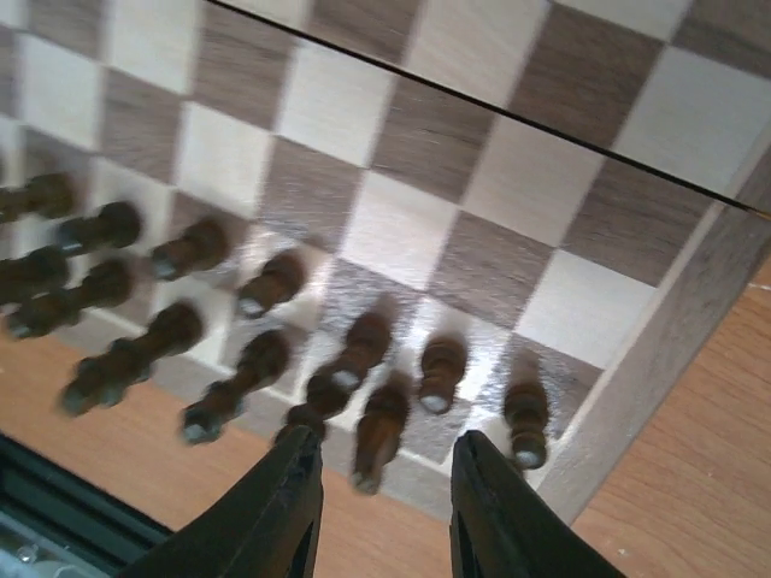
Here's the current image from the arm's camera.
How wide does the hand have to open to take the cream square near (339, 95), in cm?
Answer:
3.0 centimetres
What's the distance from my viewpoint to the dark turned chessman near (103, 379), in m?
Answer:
0.132 metres
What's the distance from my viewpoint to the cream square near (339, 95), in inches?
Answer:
5.4 inches
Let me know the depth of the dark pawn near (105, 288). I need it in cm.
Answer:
16.7 centimetres
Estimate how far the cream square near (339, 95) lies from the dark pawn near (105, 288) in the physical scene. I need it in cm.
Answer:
10.7 centimetres
